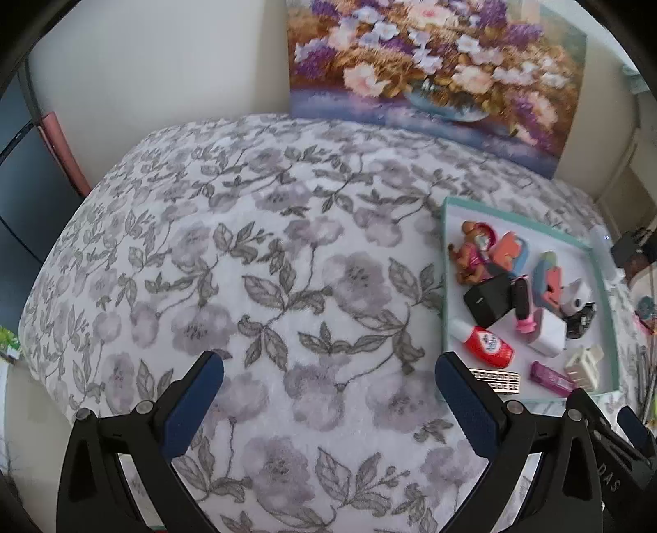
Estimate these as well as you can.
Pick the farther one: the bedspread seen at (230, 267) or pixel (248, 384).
bedspread seen at (230, 267)
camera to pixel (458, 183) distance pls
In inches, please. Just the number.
13.1
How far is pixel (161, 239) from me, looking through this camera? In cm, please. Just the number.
30.0
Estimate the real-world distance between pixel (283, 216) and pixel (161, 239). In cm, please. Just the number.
18.4
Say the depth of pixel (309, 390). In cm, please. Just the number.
20.4
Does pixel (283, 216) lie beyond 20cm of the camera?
yes
